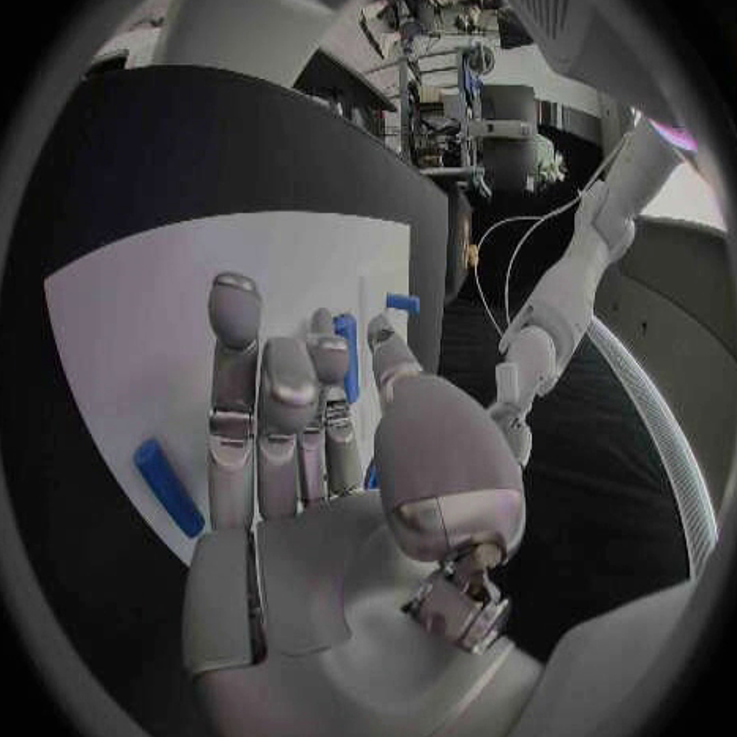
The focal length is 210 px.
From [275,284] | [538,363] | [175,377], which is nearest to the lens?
[175,377]

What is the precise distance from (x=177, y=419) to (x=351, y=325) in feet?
0.435

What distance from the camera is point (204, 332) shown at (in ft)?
0.317

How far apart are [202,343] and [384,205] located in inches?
9.78

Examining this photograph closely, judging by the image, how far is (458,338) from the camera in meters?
2.048

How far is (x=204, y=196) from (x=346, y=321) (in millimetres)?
123

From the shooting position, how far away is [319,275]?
0.557 feet

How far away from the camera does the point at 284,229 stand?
13.3cm

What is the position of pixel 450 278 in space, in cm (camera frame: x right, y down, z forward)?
(57.0, -50.0, 136.8)

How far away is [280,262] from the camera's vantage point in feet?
0.441

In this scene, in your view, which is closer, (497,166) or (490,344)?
(497,166)

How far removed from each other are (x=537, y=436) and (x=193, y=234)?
151.1 centimetres

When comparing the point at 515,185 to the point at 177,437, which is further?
the point at 515,185

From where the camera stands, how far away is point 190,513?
0.080 metres

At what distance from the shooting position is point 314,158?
0.141 meters

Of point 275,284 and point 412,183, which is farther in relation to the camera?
point 412,183

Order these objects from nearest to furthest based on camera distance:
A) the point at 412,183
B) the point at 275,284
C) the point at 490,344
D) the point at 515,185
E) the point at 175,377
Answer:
1. the point at 175,377
2. the point at 275,284
3. the point at 412,183
4. the point at 515,185
5. the point at 490,344

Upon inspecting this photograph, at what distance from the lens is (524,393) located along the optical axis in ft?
0.889

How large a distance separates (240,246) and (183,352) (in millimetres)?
60

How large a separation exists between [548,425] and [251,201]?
1.615m

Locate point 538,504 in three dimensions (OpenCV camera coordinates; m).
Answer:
(0.799, 0.503, 0.728)

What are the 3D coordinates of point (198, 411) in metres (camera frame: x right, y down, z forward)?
(-0.098, 0.020, 0.098)

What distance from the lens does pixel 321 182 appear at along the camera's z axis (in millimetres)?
153
